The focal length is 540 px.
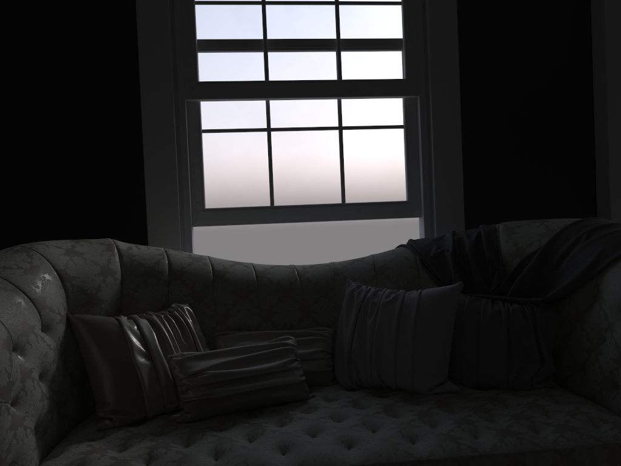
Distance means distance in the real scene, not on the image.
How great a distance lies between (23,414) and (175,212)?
1.51 metres

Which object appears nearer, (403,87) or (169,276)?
(169,276)

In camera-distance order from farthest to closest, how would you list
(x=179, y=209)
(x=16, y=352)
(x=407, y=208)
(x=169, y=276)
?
1. (x=407, y=208)
2. (x=179, y=209)
3. (x=169, y=276)
4. (x=16, y=352)

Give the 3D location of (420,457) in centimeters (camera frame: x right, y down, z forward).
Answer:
(34, 66, 165)

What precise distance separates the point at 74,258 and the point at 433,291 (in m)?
1.51

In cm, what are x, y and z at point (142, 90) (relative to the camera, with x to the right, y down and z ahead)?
(-93, -85, 298)

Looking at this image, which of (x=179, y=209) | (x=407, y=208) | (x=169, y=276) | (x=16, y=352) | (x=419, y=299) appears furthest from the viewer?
(x=407, y=208)

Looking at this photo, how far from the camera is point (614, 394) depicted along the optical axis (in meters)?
2.00

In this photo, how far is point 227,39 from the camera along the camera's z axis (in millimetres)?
3084

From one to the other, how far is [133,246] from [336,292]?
99cm

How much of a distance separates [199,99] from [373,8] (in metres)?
1.16

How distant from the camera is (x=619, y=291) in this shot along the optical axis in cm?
200

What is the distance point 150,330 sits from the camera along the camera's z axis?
2158 mm

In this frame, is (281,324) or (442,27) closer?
(281,324)

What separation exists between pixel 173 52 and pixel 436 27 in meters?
1.54

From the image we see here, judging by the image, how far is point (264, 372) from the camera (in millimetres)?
2065

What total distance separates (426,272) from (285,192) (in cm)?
102

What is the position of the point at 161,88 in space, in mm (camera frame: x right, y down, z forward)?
(-833, -866, 2995)

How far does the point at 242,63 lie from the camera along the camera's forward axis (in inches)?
122

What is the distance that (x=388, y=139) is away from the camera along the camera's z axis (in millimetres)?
3253

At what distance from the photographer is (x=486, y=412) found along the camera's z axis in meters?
1.94

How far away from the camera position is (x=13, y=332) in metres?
1.75

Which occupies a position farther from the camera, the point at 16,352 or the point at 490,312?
the point at 490,312
